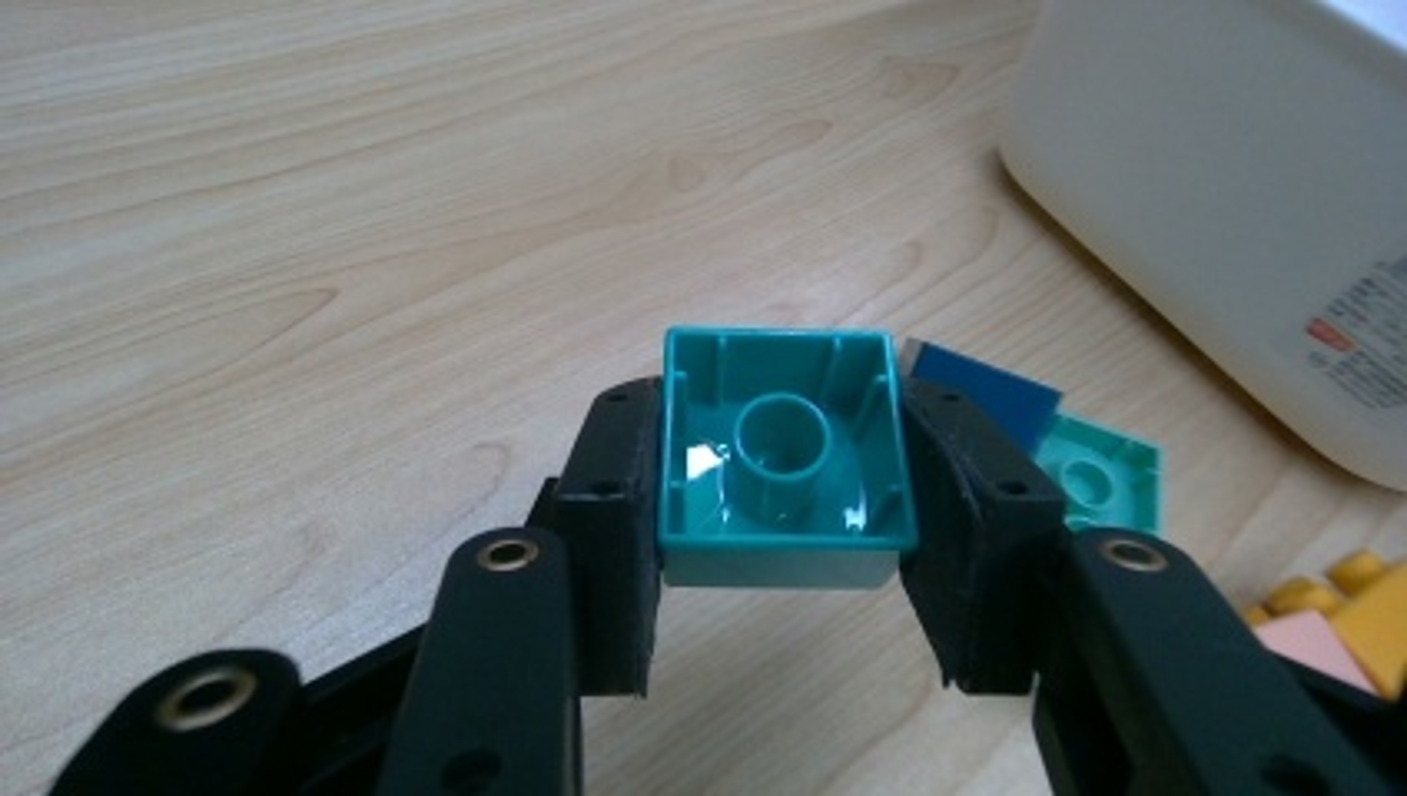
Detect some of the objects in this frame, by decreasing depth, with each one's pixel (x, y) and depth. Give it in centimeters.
1. white plastic container: [1239, 164], 16.5 cm
2. blue toy block: [1023, 409], 15.4 cm
3. pink toy block: [1305, 638], 12.9 cm

